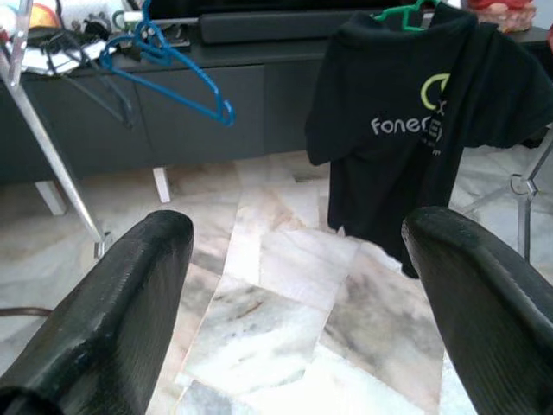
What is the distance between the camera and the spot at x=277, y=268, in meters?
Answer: about 1.107 meters
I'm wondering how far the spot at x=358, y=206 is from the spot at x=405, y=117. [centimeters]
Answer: about 28.5 centimeters
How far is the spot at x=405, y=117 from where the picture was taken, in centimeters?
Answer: about 68.5 centimeters
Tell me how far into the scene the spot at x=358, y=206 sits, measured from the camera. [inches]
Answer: about 35.7 inches
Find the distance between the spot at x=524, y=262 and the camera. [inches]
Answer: about 2.7 inches
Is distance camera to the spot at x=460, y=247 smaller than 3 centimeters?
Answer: nope
